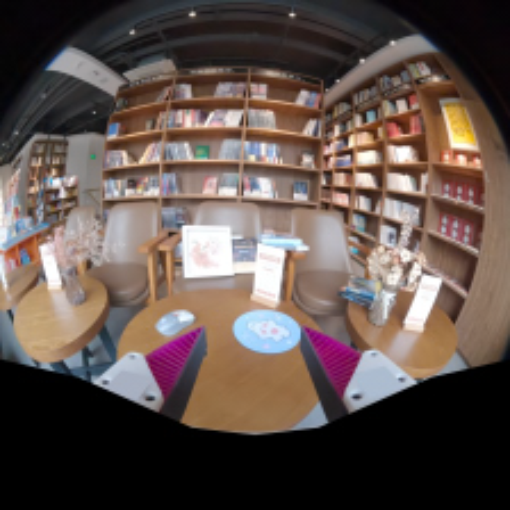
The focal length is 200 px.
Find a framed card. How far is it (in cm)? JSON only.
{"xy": [208, 251], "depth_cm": 109.3}
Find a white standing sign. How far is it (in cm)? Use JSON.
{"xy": [269, 274], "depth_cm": 67.6}
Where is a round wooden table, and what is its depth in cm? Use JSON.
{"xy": [228, 383], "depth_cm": 36.9}
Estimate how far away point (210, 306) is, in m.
0.660
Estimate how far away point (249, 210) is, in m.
1.286
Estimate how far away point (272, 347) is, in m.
0.493
